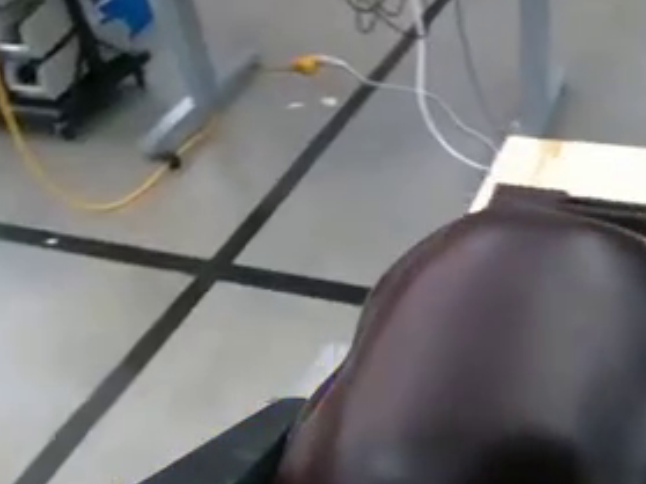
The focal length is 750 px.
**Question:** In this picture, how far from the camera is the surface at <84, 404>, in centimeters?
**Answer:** ~179.9 cm

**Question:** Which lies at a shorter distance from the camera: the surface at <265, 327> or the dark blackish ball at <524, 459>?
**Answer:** the dark blackish ball at <524, 459>

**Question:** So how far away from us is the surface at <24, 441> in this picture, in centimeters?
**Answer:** ~174.7 cm

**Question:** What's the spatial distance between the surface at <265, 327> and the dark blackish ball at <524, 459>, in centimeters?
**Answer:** ~183.1 cm

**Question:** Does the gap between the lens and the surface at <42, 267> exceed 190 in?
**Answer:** no

